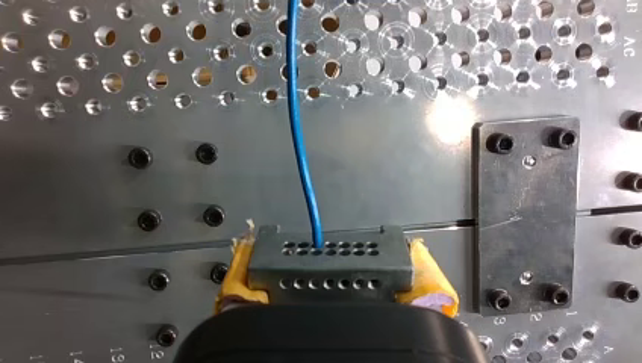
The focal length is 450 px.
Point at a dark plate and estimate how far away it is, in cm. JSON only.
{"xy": [526, 217], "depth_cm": 22.8}
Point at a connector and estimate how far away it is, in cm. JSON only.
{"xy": [329, 262], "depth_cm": 11.1}
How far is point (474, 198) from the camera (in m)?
0.23
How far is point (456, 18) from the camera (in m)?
0.21
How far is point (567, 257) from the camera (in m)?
0.23
